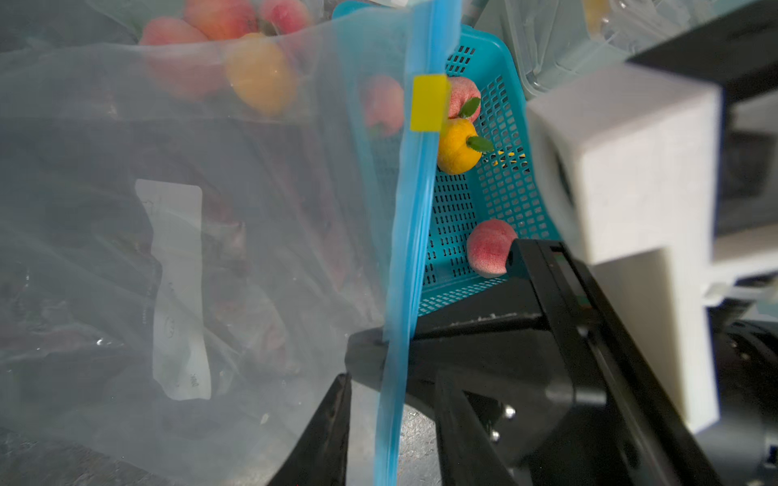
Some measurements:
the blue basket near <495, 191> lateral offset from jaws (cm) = right by 16.1
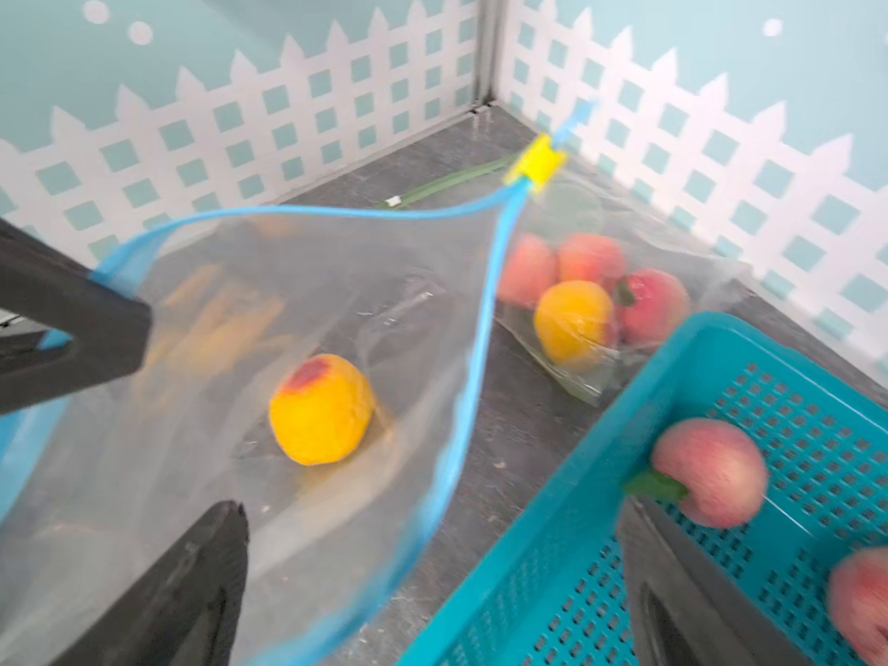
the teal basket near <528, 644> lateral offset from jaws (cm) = right by 6.5
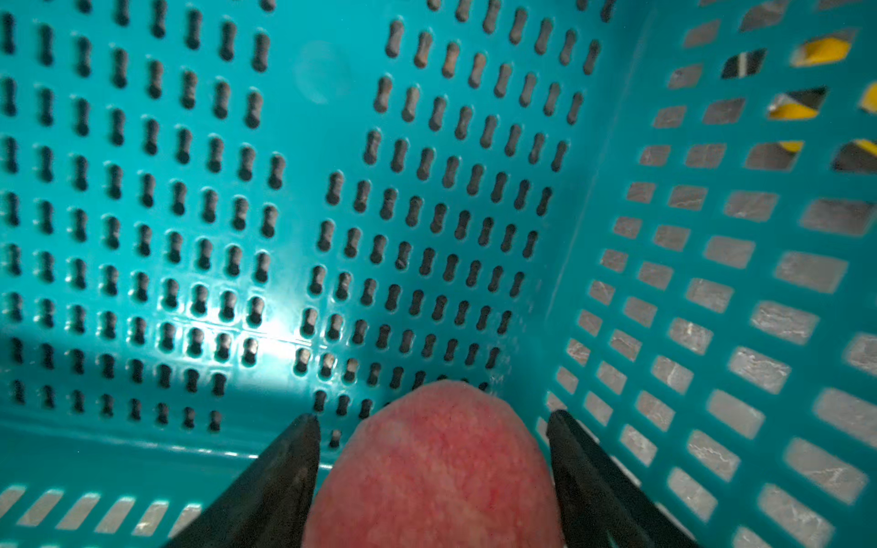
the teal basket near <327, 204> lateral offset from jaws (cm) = left by 3.7
